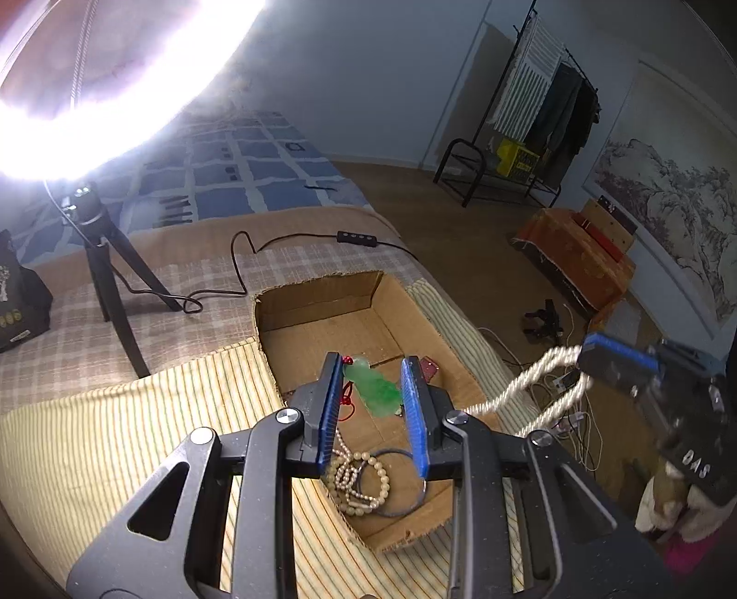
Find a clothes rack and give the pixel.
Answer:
(530, 115)

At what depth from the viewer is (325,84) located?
1.232 meters

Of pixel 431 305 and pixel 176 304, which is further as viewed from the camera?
pixel 431 305

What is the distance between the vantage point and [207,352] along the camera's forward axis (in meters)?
0.269

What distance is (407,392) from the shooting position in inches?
3.91

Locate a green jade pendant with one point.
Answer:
(376, 390)

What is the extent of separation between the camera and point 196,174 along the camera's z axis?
0.556m

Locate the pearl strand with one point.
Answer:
(527, 376)

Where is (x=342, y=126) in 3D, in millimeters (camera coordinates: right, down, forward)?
(-164, -985, 1494)

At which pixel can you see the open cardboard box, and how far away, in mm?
(461, 369), 277 mm

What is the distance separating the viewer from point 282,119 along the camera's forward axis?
106.8 cm

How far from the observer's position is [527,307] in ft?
3.675

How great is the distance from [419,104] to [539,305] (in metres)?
1.447

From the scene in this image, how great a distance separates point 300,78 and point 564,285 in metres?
1.805

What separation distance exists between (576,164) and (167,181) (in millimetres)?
3427

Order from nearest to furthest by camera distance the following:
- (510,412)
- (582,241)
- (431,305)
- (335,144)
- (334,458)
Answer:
(334,458), (510,412), (431,305), (582,241), (335,144)

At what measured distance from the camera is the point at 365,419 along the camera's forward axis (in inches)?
10.54

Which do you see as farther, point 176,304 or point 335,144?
point 335,144

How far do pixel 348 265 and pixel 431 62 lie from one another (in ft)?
5.671

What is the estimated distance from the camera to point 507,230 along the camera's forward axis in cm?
166.1

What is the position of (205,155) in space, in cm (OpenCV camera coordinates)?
(-46.4, -38.3, 63.6)
